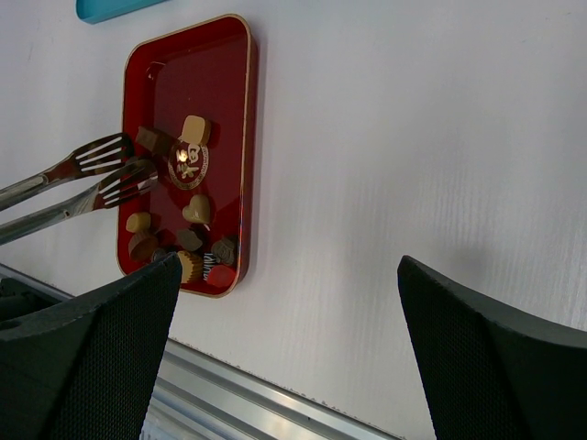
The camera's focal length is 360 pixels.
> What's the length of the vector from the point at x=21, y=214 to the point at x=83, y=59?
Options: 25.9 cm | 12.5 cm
25.9 cm
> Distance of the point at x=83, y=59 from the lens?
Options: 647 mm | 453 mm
453 mm
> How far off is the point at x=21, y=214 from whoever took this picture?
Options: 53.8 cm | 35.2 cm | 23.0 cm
53.8 cm
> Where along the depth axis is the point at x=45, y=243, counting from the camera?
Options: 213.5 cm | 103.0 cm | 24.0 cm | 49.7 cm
49.7 cm
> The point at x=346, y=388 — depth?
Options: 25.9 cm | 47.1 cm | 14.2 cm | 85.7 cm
25.9 cm
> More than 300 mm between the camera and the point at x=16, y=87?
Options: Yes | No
Yes
